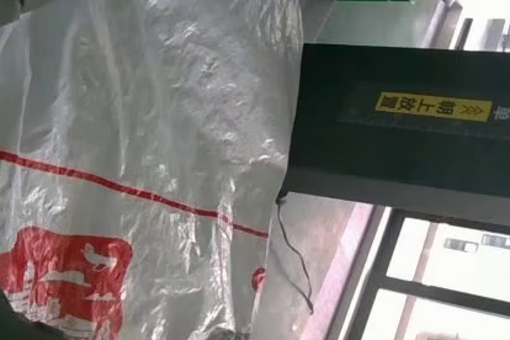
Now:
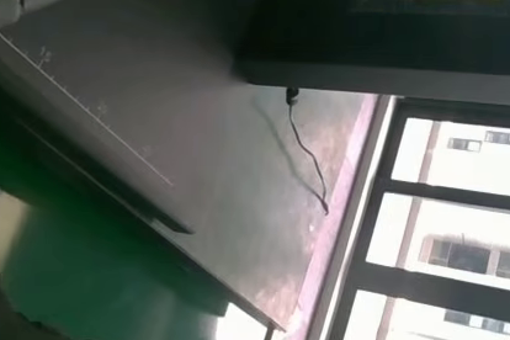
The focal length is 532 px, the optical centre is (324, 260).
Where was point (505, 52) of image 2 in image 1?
[492, 173]
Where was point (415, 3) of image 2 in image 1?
[404, 118]
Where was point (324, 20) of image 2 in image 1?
[316, 129]
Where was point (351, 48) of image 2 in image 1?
[340, 158]
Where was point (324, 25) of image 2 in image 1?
[316, 134]
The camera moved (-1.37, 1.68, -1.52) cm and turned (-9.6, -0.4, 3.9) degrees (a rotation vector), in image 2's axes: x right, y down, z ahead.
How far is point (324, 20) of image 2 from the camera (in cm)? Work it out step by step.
In image 1: (316, 129)
Lens distortion: small
Corrected for the turn = (316, 129) rotated by (9.6, 0.4, -3.9) degrees = (307, 30)
Parallax in x = 307 − 324 = -17 px
Pixels from centre = 307 − 324 = -17 px
Depth = (focal length × move right − pixels from centre × move ahead) ÷ parallax = (532 × (-1.37) − (-17) × (-1.52)) ÷ (-17) = (-728.84 − 25.84) ÷ (-17) = -754.68 ÷ (-17) = 44.4 cm
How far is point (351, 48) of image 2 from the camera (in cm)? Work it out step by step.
In image 1: (340, 158)
Lens distortion: small
Corrected for the turn = (340, 158) rotated by (9.6, 0.4, -3.9) degrees = (334, 61)
Parallax in x = 334 − 351 = -17 px
Pixels from centre = 334 − 324 = 10 px
Depth = (focal length × move right − pixels from centre × move ahead) ÷ parallax = (532 × (-1.37) − 10 × (-1.52)) ÷ (-17) = (-728.84 − (-15.2)) ÷ (-17) = -713.64 ÷ (-17) = 42.0 cm
